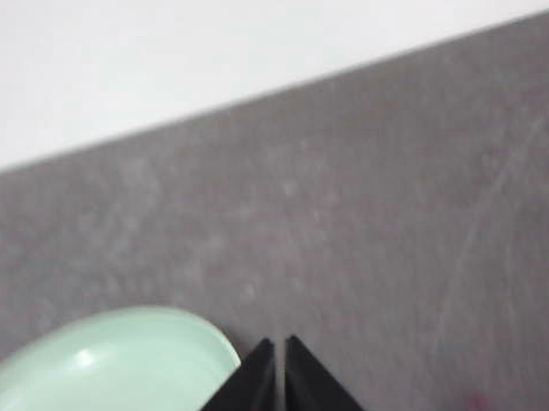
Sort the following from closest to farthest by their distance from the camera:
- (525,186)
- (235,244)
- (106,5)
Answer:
(525,186), (235,244), (106,5)

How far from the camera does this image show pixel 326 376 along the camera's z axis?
0.324 ft

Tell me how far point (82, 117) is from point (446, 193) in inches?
21.24

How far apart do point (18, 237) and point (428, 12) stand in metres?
0.559

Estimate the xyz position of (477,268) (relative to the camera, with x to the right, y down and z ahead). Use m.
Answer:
(0.123, 0.039, 0.318)

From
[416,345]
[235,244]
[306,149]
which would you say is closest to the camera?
[416,345]

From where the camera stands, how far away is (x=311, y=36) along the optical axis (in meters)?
0.691

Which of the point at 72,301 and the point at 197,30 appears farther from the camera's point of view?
the point at 197,30

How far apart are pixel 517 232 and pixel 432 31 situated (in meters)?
0.431

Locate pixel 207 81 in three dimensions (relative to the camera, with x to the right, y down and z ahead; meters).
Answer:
(-0.091, -0.168, 0.720)

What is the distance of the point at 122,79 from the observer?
0.717 meters

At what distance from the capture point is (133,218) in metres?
0.523

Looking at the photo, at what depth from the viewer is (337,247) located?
0.380m

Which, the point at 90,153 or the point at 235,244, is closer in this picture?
the point at 235,244

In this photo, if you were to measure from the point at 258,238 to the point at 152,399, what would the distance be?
0.161 metres

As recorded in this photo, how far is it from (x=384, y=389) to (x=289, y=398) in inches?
6.84

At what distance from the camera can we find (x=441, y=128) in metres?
0.494

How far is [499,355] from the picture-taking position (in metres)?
0.260

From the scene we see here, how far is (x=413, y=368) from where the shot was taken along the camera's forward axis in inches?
10.58

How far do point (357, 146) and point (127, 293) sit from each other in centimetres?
25.6

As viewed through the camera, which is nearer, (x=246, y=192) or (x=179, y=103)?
(x=246, y=192)

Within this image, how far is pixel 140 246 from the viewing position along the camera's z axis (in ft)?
1.544

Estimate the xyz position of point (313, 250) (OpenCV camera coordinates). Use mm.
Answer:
(29, 33, 386)
